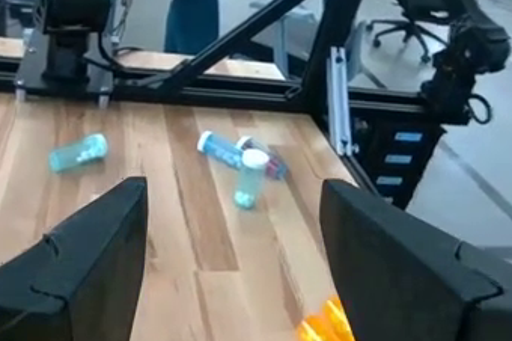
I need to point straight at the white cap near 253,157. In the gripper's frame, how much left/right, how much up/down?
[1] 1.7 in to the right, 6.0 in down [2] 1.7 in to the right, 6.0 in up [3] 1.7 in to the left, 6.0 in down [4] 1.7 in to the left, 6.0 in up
1
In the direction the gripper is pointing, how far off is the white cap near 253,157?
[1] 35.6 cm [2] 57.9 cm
1
